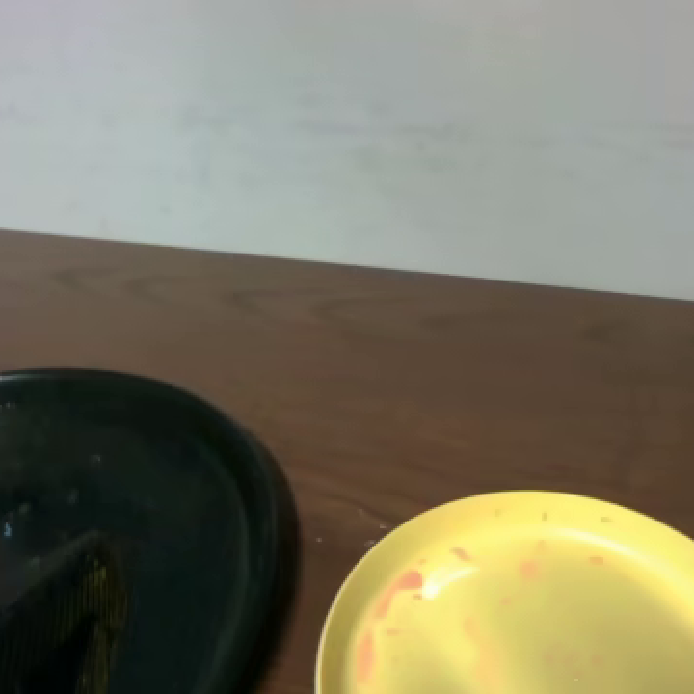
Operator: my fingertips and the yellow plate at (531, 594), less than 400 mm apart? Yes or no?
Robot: Yes
